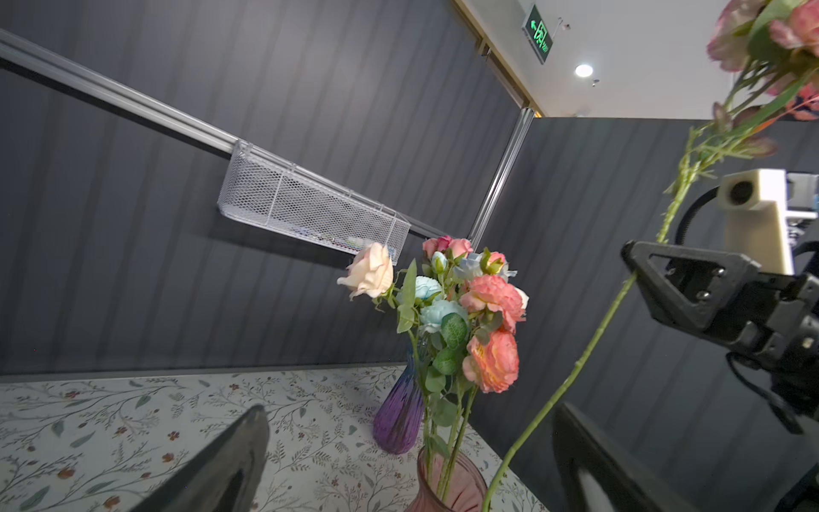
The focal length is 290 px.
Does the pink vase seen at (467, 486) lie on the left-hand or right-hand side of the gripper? Confirmed: right.
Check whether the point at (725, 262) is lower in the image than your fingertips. No.
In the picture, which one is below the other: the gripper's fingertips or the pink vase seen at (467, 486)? The pink vase seen at (467, 486) appears below the gripper's fingertips in the picture.
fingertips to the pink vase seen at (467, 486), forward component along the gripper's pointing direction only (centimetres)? Something like 14.7 cm.
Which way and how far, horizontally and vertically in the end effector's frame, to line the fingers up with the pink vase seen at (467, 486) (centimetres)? Move the gripper 7.8 cm right and 33.1 cm down.
